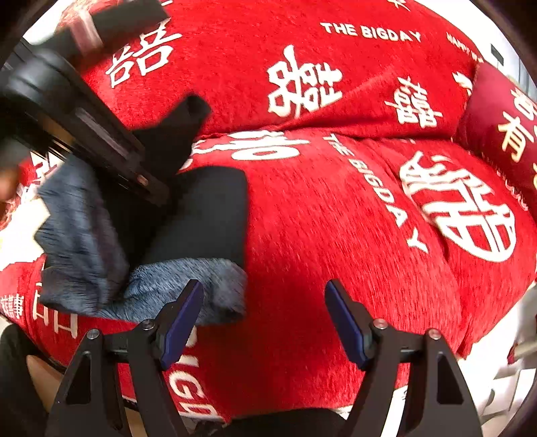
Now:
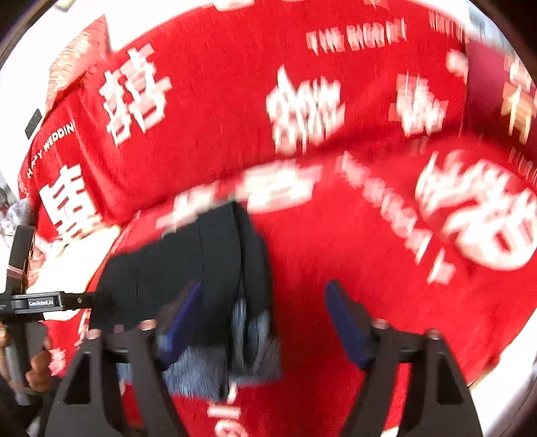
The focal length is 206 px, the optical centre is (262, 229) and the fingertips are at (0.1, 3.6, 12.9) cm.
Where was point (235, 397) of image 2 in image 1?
[193, 342]
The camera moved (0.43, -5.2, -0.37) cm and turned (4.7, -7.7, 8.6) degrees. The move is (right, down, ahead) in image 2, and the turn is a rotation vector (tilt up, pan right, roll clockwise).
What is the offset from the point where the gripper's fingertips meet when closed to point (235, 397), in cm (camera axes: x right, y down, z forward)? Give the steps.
In image 1: (193, 342)
Lens distortion: too large to triangulate
Depth: about 16.1 cm
Right of the camera: about -2.8 cm
Down from the camera: about 17.6 cm
Offset = (right, down, depth) - fingertips = (-2.8, 17.6, 16.1) - (0.1, 3.6, 12.9) = (-2.9, 14.0, 3.2) cm
Would closing now pinch that exact spot? no
